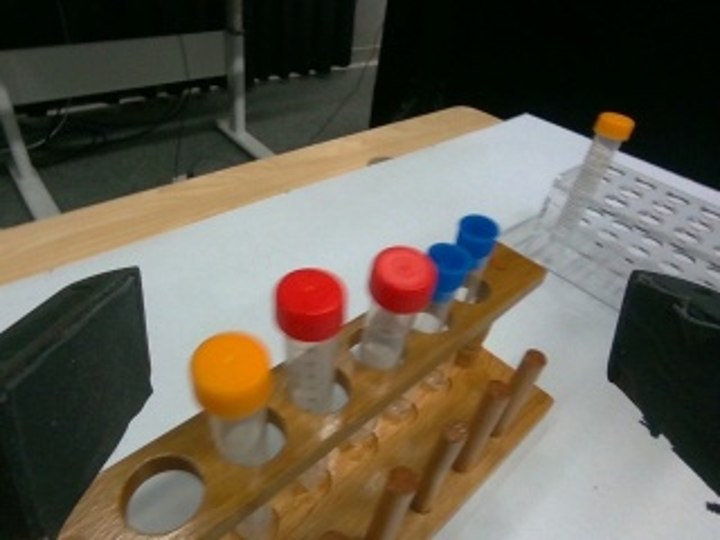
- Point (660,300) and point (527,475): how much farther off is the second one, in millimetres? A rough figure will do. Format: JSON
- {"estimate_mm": 173}
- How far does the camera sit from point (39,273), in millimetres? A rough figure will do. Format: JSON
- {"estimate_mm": 342}
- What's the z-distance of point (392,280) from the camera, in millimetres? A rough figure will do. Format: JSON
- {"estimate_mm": 151}
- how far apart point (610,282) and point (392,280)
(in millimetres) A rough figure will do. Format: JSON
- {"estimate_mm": 268}
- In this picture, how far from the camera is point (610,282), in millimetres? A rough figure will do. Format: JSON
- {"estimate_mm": 359}
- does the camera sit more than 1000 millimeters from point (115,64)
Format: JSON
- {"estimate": true}
